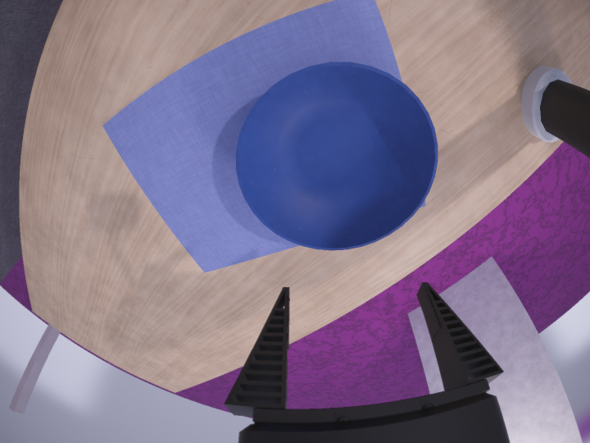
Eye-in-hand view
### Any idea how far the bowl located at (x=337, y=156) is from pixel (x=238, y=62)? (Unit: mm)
Looks like 125 mm.

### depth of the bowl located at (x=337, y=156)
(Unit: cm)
Its depth is about 24.4 cm.

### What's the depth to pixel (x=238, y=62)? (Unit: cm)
It's about 19.7 cm away.

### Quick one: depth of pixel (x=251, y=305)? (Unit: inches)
About 15.2 in.

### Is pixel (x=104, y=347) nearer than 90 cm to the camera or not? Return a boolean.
True

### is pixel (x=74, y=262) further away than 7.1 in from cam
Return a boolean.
True

